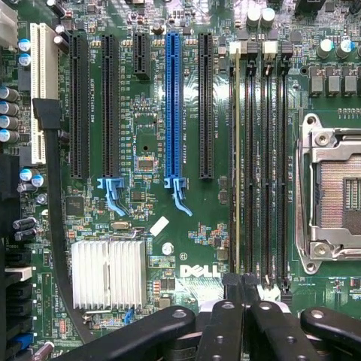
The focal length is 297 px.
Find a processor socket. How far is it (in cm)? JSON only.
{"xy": [356, 194], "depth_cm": 18.8}
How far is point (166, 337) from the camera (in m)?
0.090
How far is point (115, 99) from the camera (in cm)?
19.1
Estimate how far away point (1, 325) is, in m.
0.168
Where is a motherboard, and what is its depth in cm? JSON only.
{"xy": [144, 128], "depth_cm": 19.2}
